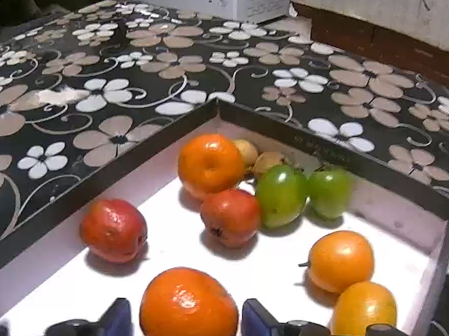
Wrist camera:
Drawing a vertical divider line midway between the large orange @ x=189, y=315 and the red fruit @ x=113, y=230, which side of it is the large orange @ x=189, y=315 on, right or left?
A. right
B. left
A. right
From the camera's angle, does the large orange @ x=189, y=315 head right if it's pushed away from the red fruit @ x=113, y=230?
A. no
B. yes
B. yes
